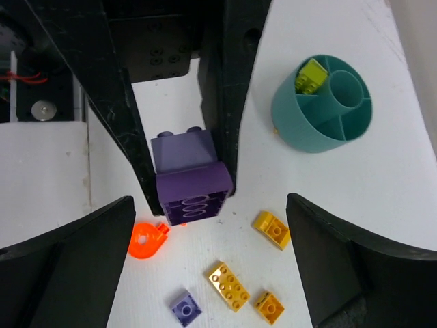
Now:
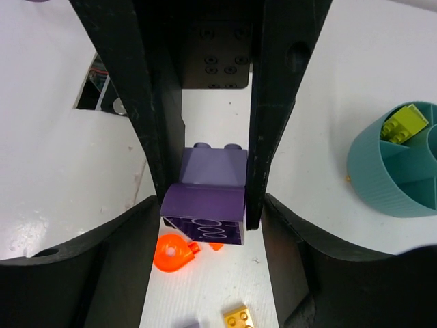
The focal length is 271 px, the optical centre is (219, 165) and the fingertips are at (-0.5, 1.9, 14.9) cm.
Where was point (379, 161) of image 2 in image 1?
[299, 111]
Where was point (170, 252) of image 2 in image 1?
[142, 240]
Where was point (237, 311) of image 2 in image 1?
[216, 268]
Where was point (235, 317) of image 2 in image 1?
[216, 273]
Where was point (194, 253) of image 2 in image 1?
[166, 234]
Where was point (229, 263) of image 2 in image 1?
[198, 232]
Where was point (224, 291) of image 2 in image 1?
[200, 256]
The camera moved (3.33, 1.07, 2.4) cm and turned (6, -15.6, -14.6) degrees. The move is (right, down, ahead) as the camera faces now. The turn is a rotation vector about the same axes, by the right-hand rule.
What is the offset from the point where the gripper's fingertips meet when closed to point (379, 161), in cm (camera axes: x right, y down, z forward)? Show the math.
Same point in image 1: (299, 111)
Lens distortion: small, but the point shifts too little to triangulate reliably
Depth: about 32.6 cm
Right of the camera: about 19.5 cm
Down from the camera: about -0.5 cm
From the fingertips = (right, down, depth) - fingertips = (19.5, -0.5, 32.6) - (-0.5, 1.9, 14.9) = (20.0, -2.4, 17.7) cm
Is that point where the fingertips would close? no
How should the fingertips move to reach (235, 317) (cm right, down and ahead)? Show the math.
Same point in image 1: (216, 273)
Lens distortion: small
Without the rotation = (216, 273) rotated by (-6, 15.6, 14.6) degrees = (259, 315)
Disparity in x = 259 - 235 = 24 px
Pixels from centre = 259 - 219 = 40 px
Depth = (focal length * move right - pixels from centre * move ahead) / disparity = (271 * 3.33 - 40 * 2.4) / 24 = (902.43 - 96) / 24 = 806.43 / 24 = 33.6 cm
Right of the camera: about 1.9 cm
Down from the camera: about 19.0 cm
From the fingertips = (right, down, depth) - fingertips = (1.9, 19.0, 33.6) - (-0.5, 1.9, 14.9) = (2.4, 17.1, 18.7) cm
Is that point where the fingertips would close? no
